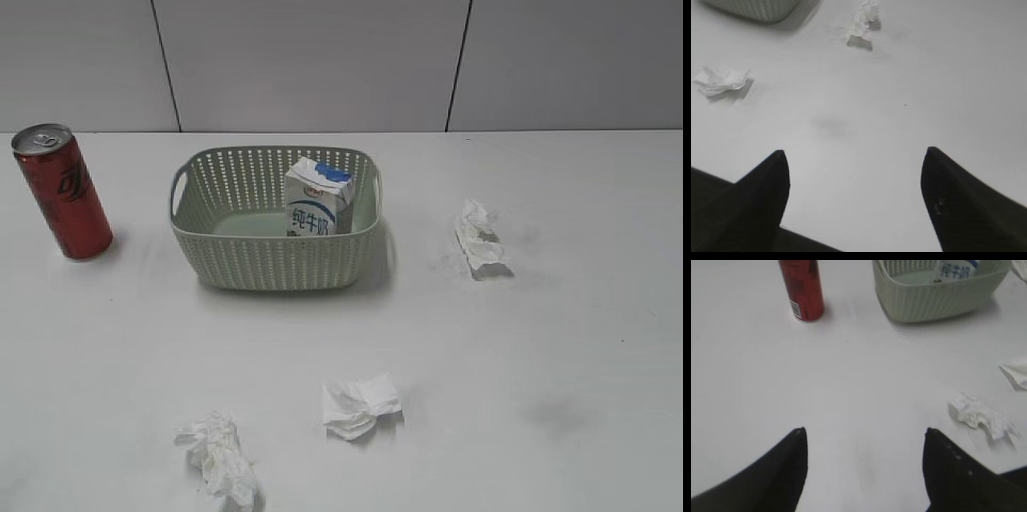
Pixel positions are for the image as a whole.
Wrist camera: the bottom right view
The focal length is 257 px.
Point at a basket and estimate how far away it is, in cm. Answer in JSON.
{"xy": [937, 299], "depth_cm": 39.0}
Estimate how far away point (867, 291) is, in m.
0.507
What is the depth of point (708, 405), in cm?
38.1
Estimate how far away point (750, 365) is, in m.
0.419
